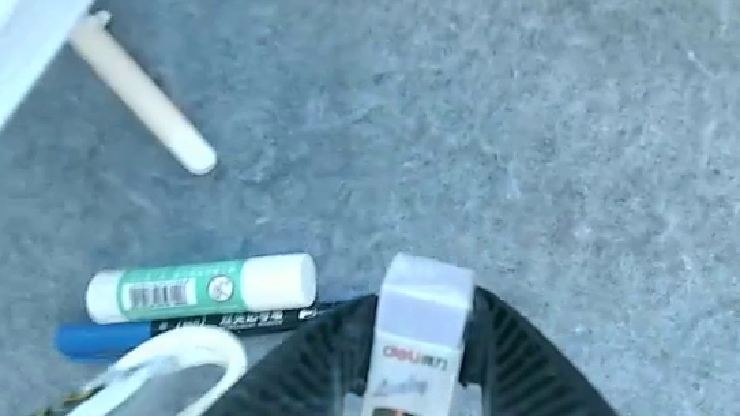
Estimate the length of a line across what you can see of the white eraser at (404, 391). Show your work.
True span ≈ 1.7 cm
Opposite edges: (366, 384), (451, 401)
Apparent span = √((451 - 366)² + (401 - 384)²) = 87 px
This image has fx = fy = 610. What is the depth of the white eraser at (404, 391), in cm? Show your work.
Depth = focal length × true span / apparent span = 610 × 1.7 / 87 = 11.9 cm
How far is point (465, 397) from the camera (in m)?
0.239
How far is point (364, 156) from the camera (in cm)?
22.7
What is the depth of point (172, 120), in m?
0.220
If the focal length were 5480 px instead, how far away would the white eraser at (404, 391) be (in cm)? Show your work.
Depth = focal length × true span / apparent span = 5480 × 1.7 / 87 = 107.1 cm
